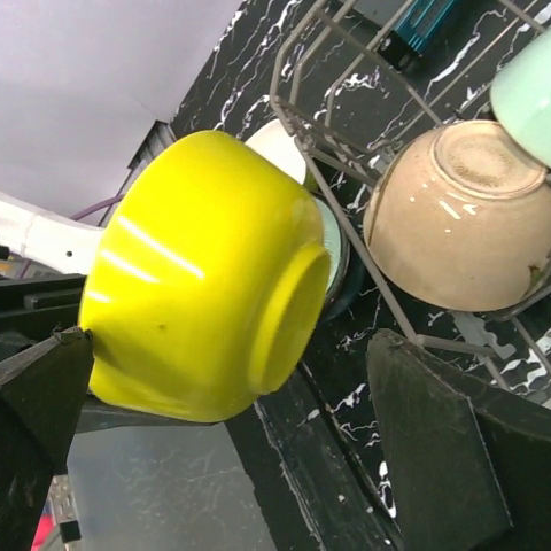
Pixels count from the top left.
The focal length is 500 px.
1. Is the breadth of the peach-tan bowl seen at (466, 219) smaller than 6 centimetres?
no
